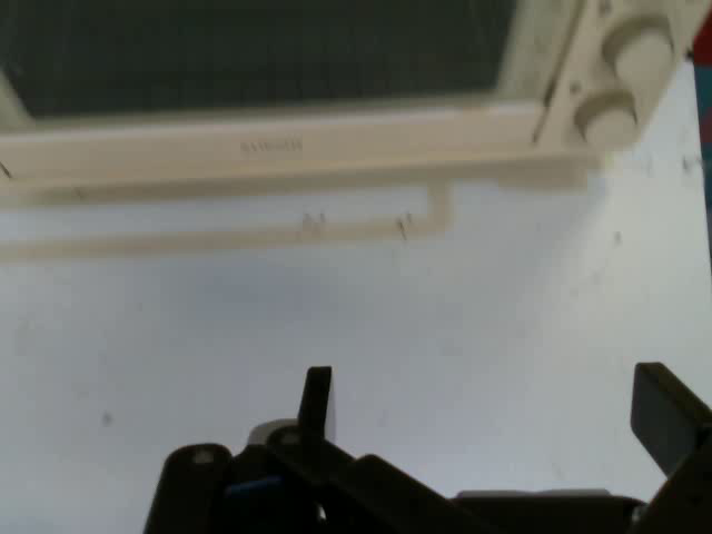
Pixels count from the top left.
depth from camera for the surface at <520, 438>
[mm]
440
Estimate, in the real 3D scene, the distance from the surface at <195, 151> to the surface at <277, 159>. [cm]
5.4
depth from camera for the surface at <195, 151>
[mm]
445
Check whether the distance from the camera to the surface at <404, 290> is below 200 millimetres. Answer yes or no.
No.
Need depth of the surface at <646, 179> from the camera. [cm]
50.4
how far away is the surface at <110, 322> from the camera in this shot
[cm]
46.7
